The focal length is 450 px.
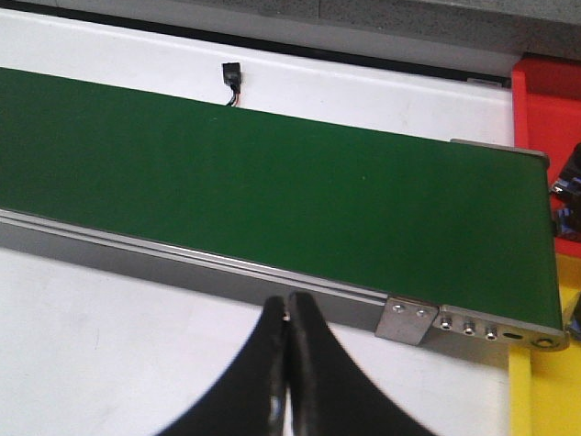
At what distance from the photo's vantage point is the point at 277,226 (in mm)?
331

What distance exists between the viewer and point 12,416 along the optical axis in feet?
1.067

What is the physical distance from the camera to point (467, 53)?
497 millimetres

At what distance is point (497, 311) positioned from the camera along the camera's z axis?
0.293m

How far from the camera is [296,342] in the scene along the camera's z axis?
3.59 inches

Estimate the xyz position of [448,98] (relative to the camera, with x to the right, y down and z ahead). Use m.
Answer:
(0.176, -0.133, 0.505)

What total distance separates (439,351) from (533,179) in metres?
0.152

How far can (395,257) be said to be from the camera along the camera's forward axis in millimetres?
316

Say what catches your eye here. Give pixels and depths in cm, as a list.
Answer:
- red tray (548, 99): 49.8 cm
- yellow tray (533, 401): 32.4 cm
- small black connector (233, 79): 51.5 cm

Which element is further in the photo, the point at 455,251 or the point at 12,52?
the point at 12,52

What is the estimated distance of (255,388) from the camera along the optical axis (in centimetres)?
7.4

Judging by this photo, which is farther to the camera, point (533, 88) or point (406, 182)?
point (533, 88)

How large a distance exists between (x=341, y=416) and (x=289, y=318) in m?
0.035

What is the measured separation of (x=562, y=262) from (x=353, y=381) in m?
0.357

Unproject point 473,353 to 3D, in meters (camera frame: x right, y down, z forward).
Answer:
(0.137, 0.102, 0.346)

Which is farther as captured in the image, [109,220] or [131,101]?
[131,101]

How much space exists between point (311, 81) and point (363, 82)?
0.199ft

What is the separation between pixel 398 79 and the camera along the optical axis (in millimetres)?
525
